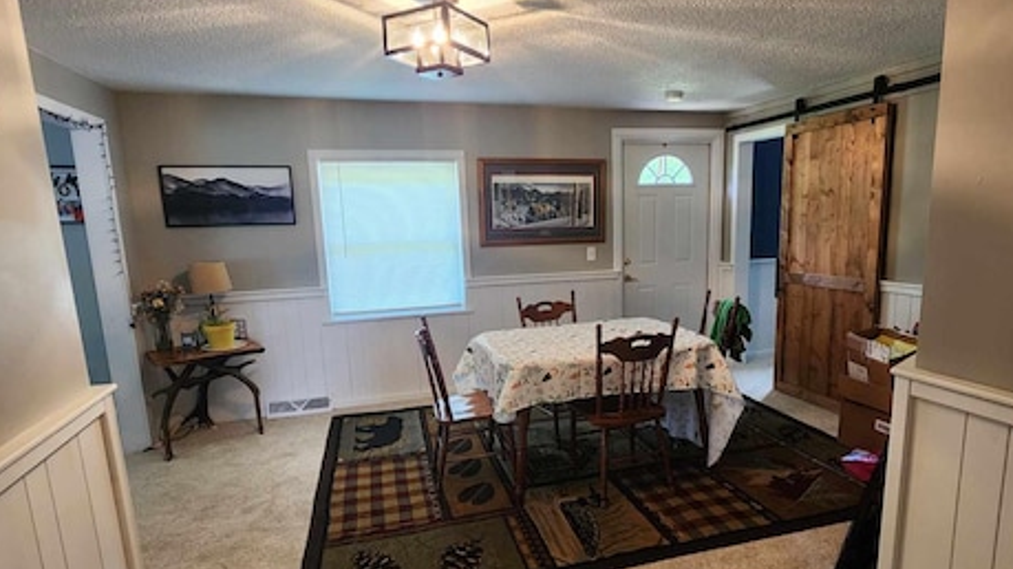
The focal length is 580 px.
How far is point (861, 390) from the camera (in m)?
3.230
